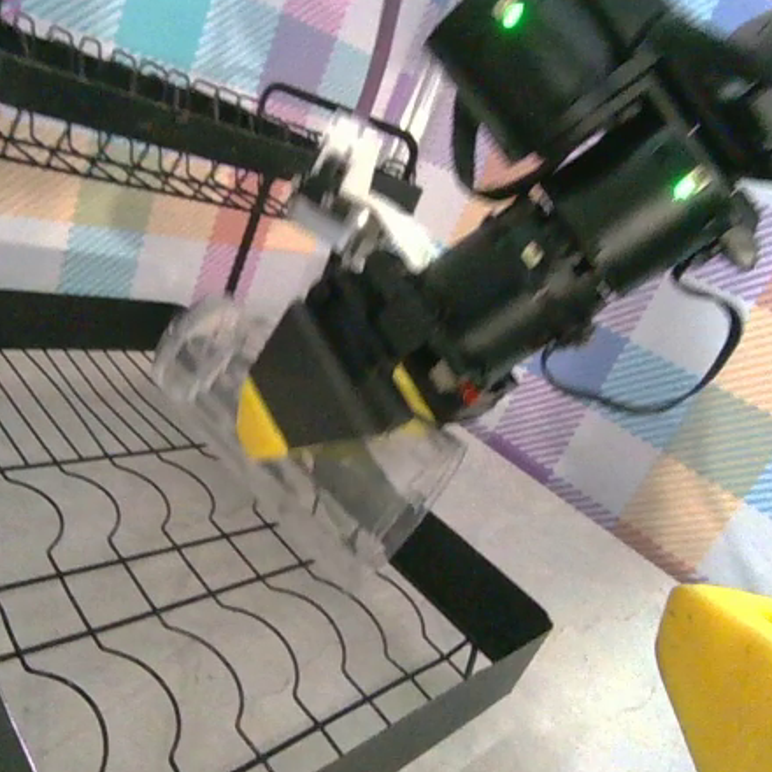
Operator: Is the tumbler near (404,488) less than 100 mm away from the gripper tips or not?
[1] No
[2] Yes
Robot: 1
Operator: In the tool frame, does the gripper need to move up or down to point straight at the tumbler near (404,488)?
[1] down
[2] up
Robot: 1
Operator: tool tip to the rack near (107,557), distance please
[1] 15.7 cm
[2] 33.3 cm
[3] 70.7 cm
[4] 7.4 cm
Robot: 2
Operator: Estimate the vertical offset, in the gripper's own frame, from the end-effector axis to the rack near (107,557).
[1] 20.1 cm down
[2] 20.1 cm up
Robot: 1
